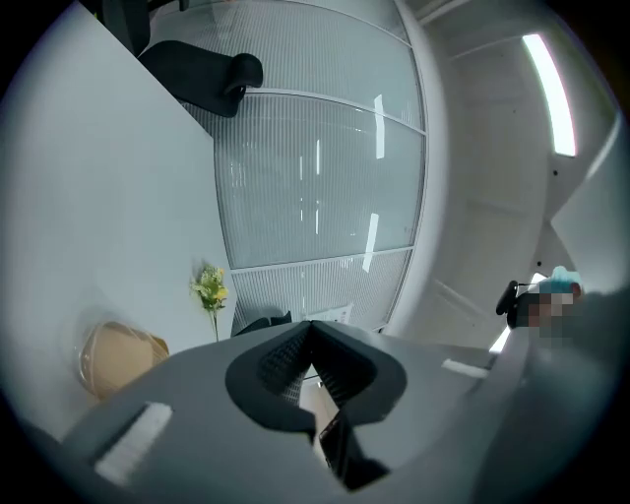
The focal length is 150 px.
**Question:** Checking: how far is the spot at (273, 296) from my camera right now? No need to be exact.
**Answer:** 108 centimeters.

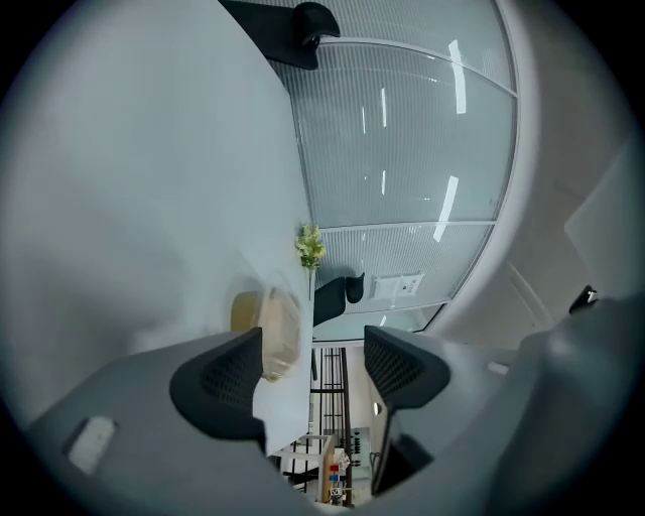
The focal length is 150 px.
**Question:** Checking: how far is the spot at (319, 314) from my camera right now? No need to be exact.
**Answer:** 124 centimeters.

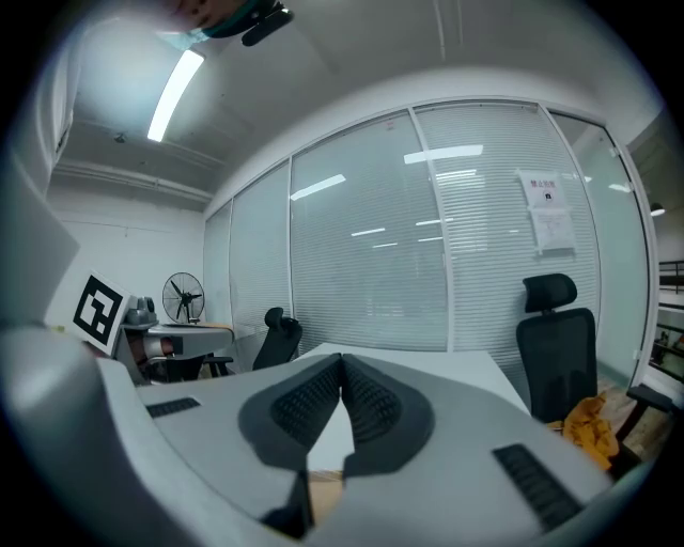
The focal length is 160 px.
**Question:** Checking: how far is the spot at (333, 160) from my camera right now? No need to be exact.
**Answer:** 111 centimeters.

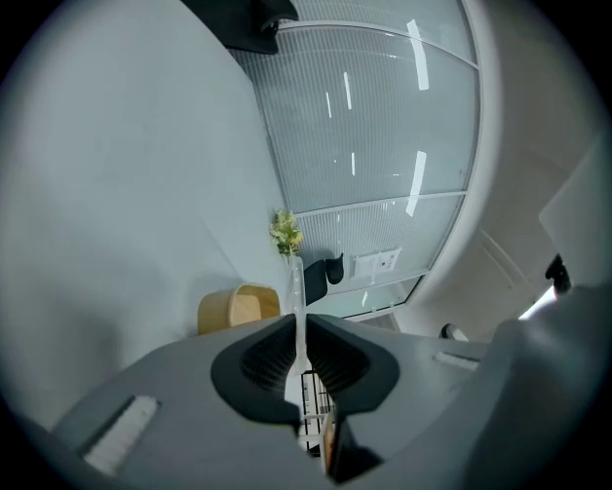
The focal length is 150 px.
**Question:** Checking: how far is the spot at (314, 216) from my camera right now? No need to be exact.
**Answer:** 101 centimeters.

